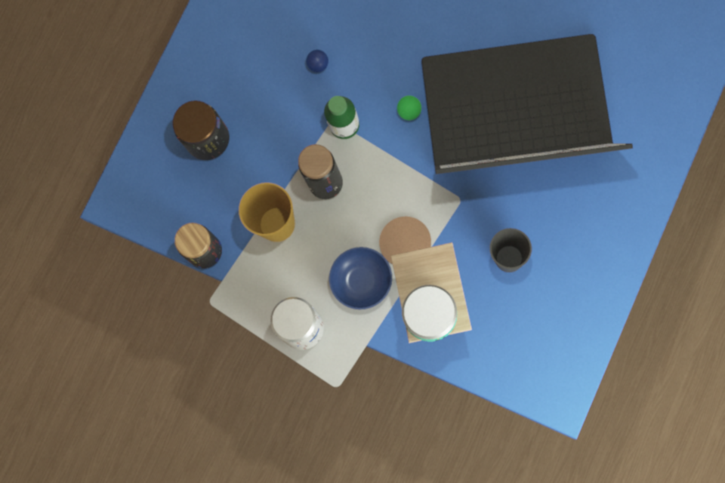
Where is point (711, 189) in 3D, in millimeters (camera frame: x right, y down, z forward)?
(803, -121, 2668)

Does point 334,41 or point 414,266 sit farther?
point 334,41

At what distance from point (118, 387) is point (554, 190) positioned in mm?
1232

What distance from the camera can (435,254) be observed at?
1830 mm

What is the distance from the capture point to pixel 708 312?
2611 mm

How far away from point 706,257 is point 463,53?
93.3 cm

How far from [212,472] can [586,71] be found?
1270mm

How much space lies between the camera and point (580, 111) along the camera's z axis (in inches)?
78.29

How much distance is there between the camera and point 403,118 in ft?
6.587

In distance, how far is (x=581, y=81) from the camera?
1998 millimetres

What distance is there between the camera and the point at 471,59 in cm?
202.6

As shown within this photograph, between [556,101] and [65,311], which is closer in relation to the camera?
[556,101]

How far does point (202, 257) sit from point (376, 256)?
11.47 inches

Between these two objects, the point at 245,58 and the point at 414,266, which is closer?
the point at 414,266

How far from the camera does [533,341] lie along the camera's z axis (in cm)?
192.7

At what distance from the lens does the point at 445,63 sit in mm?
2030

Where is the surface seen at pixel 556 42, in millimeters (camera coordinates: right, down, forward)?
(339, -347, 2018)
